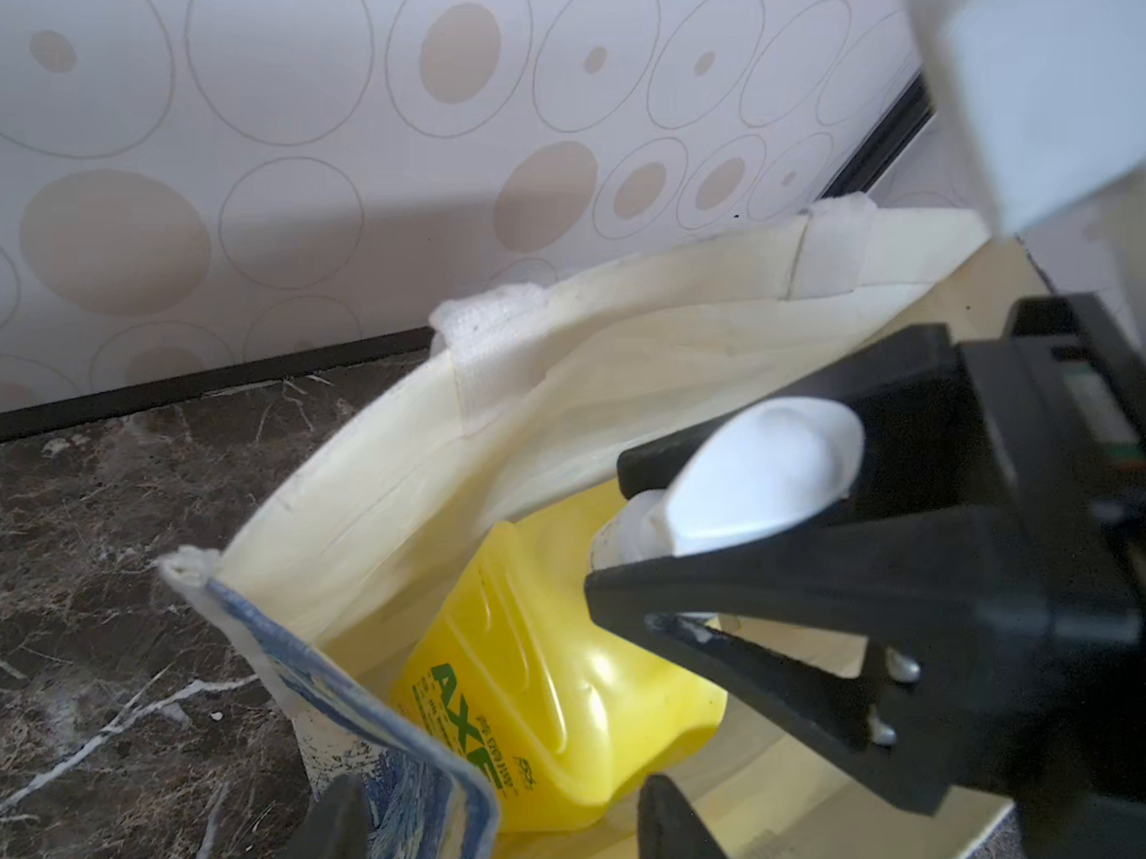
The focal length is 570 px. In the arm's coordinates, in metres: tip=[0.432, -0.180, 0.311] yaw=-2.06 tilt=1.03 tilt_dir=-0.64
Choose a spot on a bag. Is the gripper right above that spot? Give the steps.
Bag: pixel (370, 564)
Going straight down, the gripper lands at: (480, 809)
Error right in the picture ≈ -0.025 m
Error up in the picture ≈ 0.065 m
Picture right, in the arm's axes = (cos(yaw), sin(yaw)) = (cos(-2.06), sin(-2.06)) = (-0.470, -0.883)
Picture up, in the arm's axes = (-sin(yaw), cos(yaw)) = (0.883, -0.470)
Move = error right × picture right + error up × picture up = -0.025 × (-0.470, -0.883) + 0.065 × (0.883, -0.470) = (0.069, -0.008) m
New position = tip + move = (0.432, -0.180) + (0.069, -0.008) = (0.501, -0.188) m
Distance to move = √(0.069² + (-0.008)²) = 0.069 m
Lined up (within 0.02 m)? 0.069 ≥ 0.02, so no
